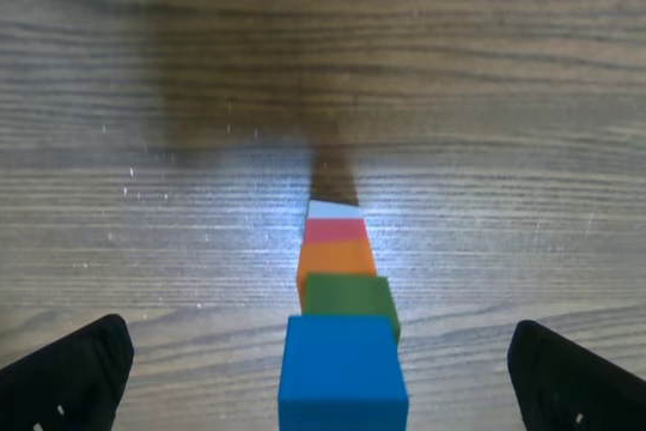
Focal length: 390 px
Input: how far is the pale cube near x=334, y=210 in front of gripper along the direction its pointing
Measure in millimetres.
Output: Depth-wise, along the approach, the pale cube near x=334, y=210 lies in front of the fingers by 98 millimetres.
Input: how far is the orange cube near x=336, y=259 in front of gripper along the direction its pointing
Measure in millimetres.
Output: Depth-wise, along the approach, the orange cube near x=336, y=259 lies in front of the fingers by 40 millimetres.
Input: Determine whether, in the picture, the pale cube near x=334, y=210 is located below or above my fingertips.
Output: In the picture, the pale cube near x=334, y=210 is above the fingertips.
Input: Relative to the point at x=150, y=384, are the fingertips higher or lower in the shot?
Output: In the shot, the fingertips appear higher than the point at x=150, y=384.
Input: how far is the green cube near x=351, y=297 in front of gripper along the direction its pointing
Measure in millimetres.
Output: Depth-wise, along the approach, the green cube near x=351, y=297 lies in front of the fingers by 17 millimetres.
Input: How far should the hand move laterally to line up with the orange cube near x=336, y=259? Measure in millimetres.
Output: Relative to the jaws, the side-to-side position of the orange cube near x=336, y=259 is 5 millimetres to the right.
